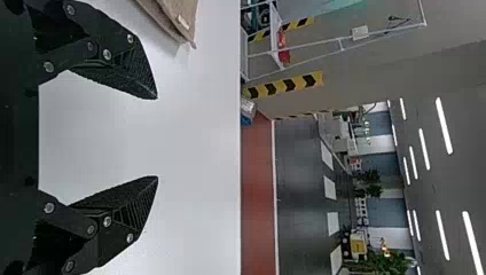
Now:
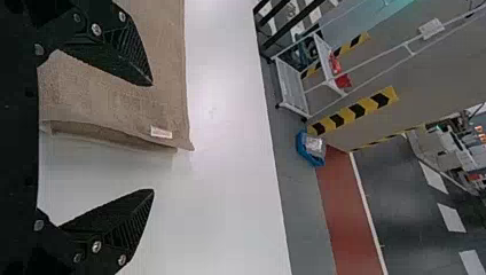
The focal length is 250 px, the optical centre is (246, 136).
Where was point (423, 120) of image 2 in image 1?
[334, 106]
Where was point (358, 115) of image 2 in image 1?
[288, 88]
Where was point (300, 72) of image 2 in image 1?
[248, 35]
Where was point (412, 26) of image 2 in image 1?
[348, 25]
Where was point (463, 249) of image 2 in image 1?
[331, 211]
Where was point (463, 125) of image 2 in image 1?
[358, 118]
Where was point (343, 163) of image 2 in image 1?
[265, 128]
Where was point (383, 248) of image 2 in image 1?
[278, 202]
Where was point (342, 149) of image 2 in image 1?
[266, 116]
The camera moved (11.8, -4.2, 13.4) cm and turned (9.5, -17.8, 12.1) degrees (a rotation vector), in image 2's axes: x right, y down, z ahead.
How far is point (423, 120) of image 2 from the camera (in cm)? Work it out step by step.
In image 1: (334, 106)
Lens distortion: small
With the camera's turn undone = (334, 106) rotated by (-9.5, 17.8, -12.1) degrees = (427, 116)
Shift in x = 427 − 423 = 4 px, too small to triangulate
Depth ≈ 225.2 cm
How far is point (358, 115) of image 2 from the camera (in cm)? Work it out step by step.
In image 1: (288, 88)
Lens distortion: small
With the camera's turn undone = (288, 88) rotated by (-9.5, 17.8, -12.1) degrees = (365, 110)
Shift in x = 365 − 358 = 7 px, too small to triangulate
Depth ≈ 207.2 cm
